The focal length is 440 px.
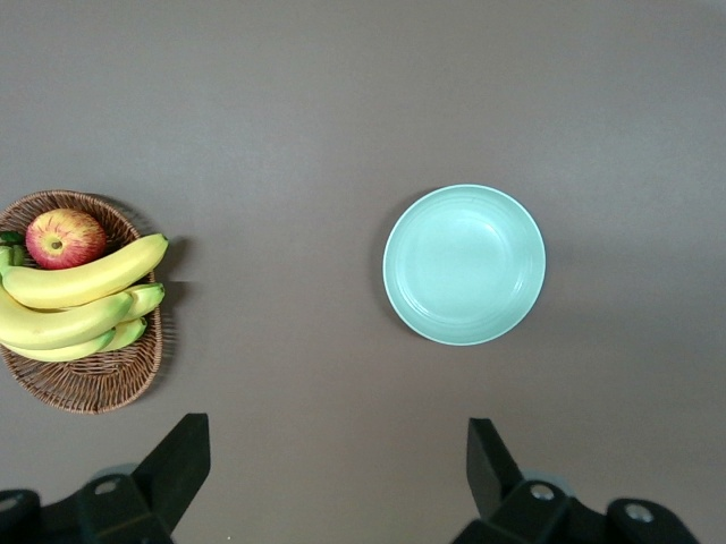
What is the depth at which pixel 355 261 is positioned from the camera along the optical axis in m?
0.56

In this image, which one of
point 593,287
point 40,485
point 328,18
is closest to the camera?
point 328,18

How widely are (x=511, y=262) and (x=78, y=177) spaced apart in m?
0.55

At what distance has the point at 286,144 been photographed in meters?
0.53

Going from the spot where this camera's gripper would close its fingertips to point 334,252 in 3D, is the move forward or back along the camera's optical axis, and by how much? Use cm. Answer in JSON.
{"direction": "forward", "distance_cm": 39.2}

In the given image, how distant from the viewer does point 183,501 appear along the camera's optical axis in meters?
0.13

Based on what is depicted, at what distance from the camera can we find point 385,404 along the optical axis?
591 millimetres

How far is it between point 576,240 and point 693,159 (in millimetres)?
172

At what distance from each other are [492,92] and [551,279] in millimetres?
244

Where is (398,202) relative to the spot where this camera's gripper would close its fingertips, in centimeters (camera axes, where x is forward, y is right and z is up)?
(38.2, 5.0, 15.5)

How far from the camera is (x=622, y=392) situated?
0.59 m

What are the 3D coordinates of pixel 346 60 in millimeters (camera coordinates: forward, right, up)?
(518, -24, 256)

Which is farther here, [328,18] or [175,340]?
[175,340]

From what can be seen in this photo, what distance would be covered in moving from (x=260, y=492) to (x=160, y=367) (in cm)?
22.3

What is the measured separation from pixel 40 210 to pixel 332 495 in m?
0.53

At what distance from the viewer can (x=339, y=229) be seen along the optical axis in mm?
552

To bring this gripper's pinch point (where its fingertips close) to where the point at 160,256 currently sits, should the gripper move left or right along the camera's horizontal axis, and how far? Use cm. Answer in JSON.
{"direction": "left", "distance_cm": 22.7}

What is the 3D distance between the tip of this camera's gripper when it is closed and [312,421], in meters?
0.46

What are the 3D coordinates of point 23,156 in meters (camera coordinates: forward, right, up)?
(0.532, -0.419, 0.147)

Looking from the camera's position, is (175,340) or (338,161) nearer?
(338,161)

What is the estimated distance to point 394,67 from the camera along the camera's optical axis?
520 millimetres

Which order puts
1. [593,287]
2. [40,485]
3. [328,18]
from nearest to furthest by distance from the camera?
[328,18] < [593,287] < [40,485]

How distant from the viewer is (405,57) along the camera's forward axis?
1.698 ft

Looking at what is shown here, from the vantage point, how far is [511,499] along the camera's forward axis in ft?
0.34

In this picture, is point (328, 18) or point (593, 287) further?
point (593, 287)

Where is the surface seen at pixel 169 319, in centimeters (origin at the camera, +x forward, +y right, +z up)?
(56.9, -25.6, -5.5)

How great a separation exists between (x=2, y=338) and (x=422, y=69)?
1.809ft
